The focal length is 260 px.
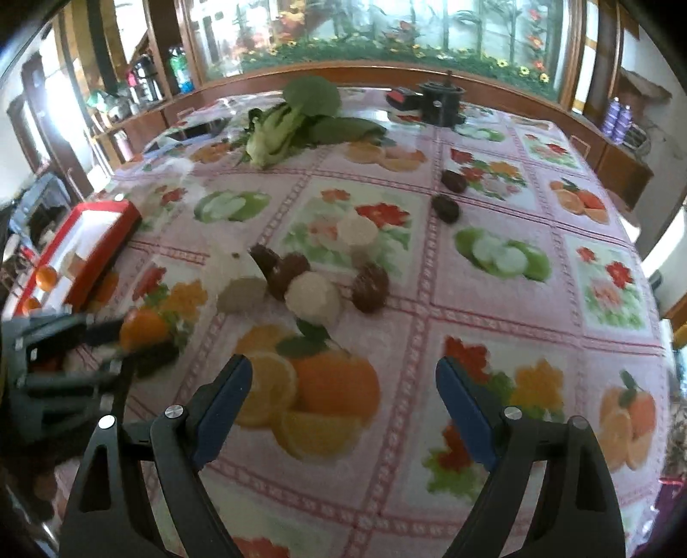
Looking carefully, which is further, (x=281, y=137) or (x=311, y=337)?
(x=281, y=137)

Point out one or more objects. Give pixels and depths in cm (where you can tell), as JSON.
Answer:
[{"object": "mushrooms", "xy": [313, 292], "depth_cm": 13.6}, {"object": "printed cloth", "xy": [471, 266], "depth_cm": 16.7}, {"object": "greens", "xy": [296, 119], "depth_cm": 26.3}, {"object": "orange", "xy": [144, 329], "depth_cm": 12.3}, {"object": "red tray", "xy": [107, 219]}]

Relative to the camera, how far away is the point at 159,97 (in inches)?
40.01

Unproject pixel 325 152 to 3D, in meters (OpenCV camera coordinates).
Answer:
(-0.018, -0.146, 0.262)

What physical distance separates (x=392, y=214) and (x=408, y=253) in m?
0.041

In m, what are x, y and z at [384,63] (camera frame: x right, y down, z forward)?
(0.178, -0.914, 0.784)

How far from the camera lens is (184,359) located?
0.142 m

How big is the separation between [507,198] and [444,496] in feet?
0.810

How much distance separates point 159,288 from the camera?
0.573 ft

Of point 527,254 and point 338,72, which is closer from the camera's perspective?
point 527,254

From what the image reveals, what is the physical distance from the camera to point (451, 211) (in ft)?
0.601

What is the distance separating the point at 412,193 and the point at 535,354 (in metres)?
0.162

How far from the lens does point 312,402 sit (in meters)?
0.127

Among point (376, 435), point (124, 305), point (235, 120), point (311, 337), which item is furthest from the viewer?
point (235, 120)

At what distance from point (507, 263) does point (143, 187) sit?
44.3 cm

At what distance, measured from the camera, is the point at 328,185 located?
22.5 centimetres

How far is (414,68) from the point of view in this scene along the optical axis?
2.487 feet

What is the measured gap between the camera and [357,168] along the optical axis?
0.240 metres
